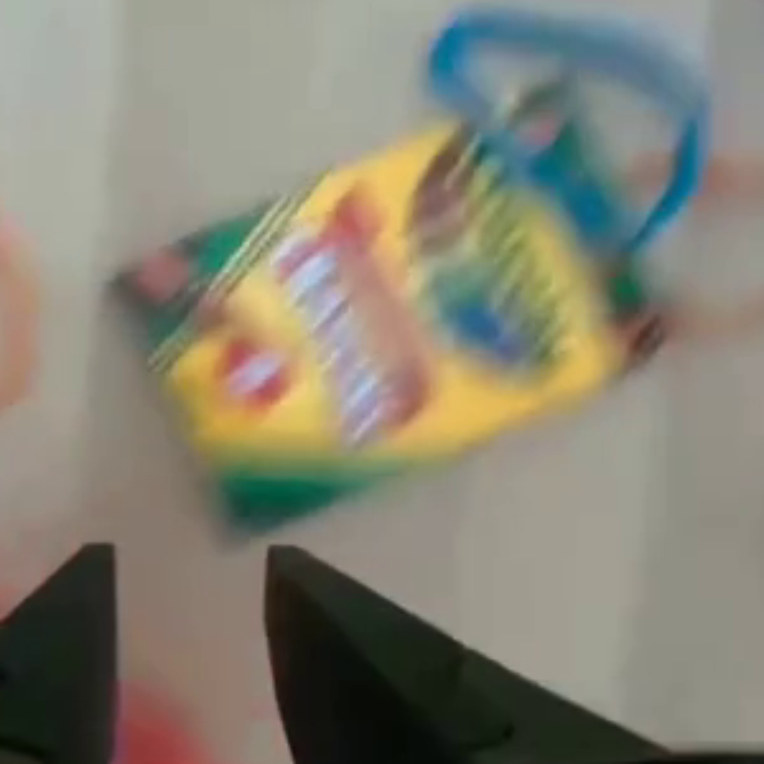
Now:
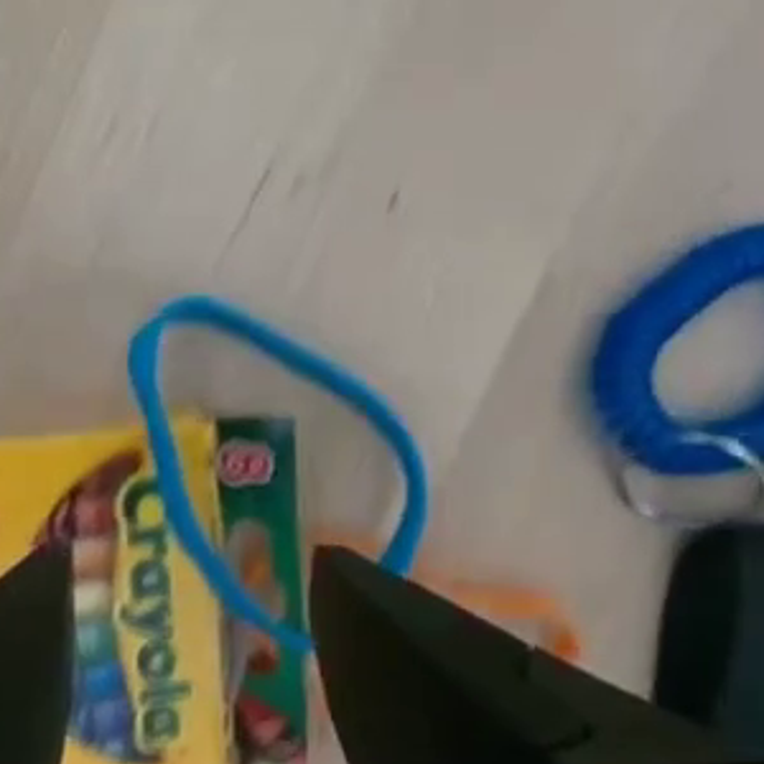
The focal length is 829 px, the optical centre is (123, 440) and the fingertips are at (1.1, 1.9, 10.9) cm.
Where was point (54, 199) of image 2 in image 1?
out of view
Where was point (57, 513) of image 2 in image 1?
[421, 194]
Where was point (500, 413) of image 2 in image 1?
[728, 25]
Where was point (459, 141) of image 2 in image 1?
out of view
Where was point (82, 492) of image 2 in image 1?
[434, 174]
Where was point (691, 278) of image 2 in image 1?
out of view
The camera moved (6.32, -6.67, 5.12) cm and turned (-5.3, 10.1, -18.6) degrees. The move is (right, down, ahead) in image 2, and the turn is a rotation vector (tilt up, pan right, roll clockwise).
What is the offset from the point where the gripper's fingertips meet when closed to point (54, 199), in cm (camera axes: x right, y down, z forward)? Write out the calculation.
Same point in image 1: out of view, so can't triangulate
Estimated depth ≈ 14.2 cm
Right of the camera = (x - centre x) * depth / focal length = (54 - 123) * 14.2 / 829 = -1.2 cm
Down from the camera = (y - centre y) * depth / focal length = (199 - 440) * 14.2 / 829 = -4.1 cm
From the fingertips = (right, down, depth) - fingertips = (-1.2, -4.1, 14.2) - (1.1, 1.9, 10.9) = (-2.3, -6.0, 3.3) cm
Between the fingers? no
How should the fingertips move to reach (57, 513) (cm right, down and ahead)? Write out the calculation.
Same point in image 1: (421, 194)
Lens distortion: small
Without the rotation = (421, 194) rotated by (5.3, -10.1, 18.6) degrees = (344, 208)
Shift in y = 208 - 513 = -305 px
Pixels from centre = 208 - 440 = -232 px
Depth = (focal length * move down - pixels from centre * move ahead) / shift = (829 * (-6.67) - (-232) * 5.12) / (-305) = (-5529.43 - (-1187.84)) / (-305) = -4341.59 / (-305) = 14.2 cm
Right of the camera = (x - centre x) * depth / focal length = (57 - 123) * 14.2 / 829 = -1.1 cm
Down from the camera = (y - centre y) * depth / focal length = (513 - 440) * 14.2 / 829 = 1.3 cm
From the fingertips = (right, down, depth) - fingertips = (-1.1, 1.3, 14.2) - (1.1, 1.9, 10.9) = (-2.2, -0.6, 3.3) cm
Between the fingers? no
